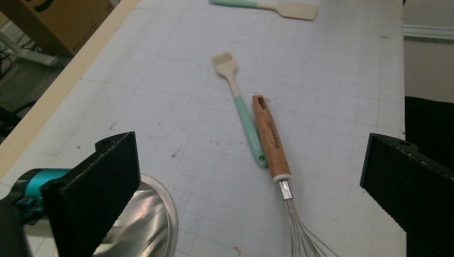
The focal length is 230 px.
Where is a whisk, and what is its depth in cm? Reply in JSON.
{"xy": [307, 245], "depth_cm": 22.6}
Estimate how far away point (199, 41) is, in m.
0.406
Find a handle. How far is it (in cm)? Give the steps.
Position in the image: (274, 152)
Edge pixels: (262, 140), (278, 135)
Size in the image = sqrt((278 - 262)**2 + (140 - 135)**2) = 17 px
Actual size ~ 2.0 cm
Depth = focal length * actual size / size in the image = 230 * 2.0 / 17 = 27.1 cm
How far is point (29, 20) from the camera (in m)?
1.323
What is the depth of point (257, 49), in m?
0.370
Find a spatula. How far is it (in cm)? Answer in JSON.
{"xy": [300, 11], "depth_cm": 39.6}
